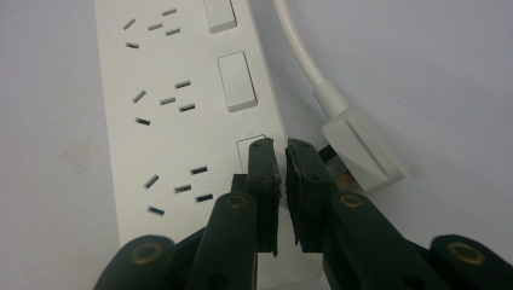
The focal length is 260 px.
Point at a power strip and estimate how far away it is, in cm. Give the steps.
Pixel: (191, 106)
Endpoints: (108, 123), (276, 106)
Span in the image = sqrt((276 - 108)**2 + (123 - 106)**2) = 169 px
True span ~ 8.6 cm
Depth = focal length * true span / span in the image = 260 * 8.6 / 169 = 13.2 cm
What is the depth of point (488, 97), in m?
0.132
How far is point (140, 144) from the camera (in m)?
0.128
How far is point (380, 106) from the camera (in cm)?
13.9
